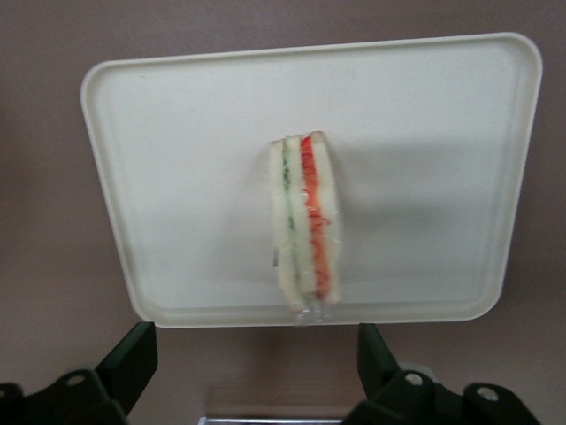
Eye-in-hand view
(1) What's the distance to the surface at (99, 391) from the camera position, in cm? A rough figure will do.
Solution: 10 centimetres.
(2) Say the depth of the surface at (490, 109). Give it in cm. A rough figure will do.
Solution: 29 centimetres.
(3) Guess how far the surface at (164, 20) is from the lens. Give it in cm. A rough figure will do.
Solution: 28 centimetres.
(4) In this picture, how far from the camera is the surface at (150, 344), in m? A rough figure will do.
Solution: 0.15 metres.
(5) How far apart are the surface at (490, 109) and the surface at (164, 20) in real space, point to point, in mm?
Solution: 279 millimetres.
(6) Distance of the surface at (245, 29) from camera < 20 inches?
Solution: Yes.
